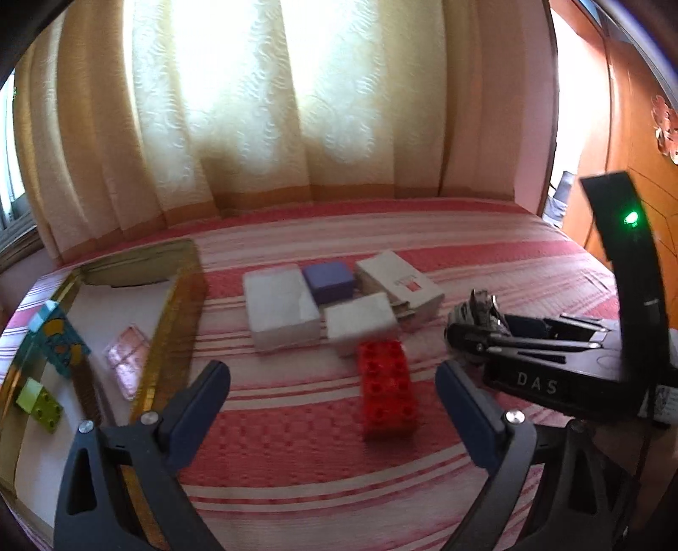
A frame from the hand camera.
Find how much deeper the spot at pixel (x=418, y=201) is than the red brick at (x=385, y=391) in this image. approximately 30.9 centimetres
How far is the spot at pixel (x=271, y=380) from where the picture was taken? approximately 16.6 centimetres
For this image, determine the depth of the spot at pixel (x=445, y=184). approximately 45.3 centimetres
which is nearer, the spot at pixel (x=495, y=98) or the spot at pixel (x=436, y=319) the spot at pixel (x=436, y=319)
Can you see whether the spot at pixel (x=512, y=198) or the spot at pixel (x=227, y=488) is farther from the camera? the spot at pixel (x=512, y=198)
